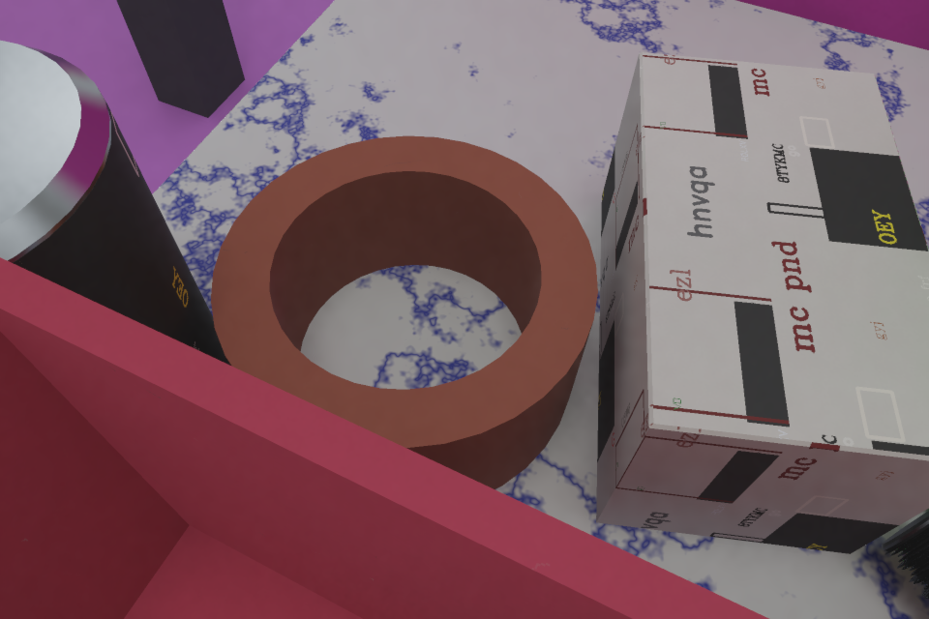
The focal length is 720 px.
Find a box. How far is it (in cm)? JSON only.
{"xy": [761, 309], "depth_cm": 17.2}
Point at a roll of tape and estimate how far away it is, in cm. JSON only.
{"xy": [425, 224], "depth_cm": 24.4}
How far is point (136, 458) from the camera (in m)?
0.156
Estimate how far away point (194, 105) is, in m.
1.471
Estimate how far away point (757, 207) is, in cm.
19.1
